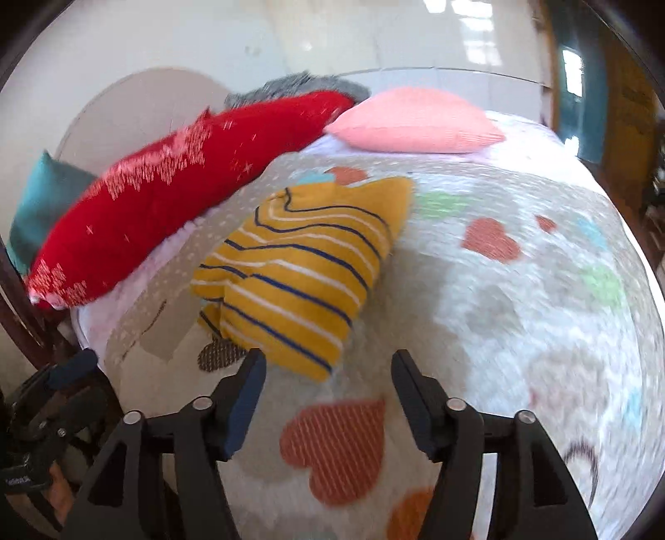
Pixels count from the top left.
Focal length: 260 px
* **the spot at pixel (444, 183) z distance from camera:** 40.2 cm
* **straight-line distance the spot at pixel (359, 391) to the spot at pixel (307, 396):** 4.5 cm
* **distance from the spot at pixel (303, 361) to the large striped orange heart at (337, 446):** 7.9 cm
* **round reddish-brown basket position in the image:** not in frame
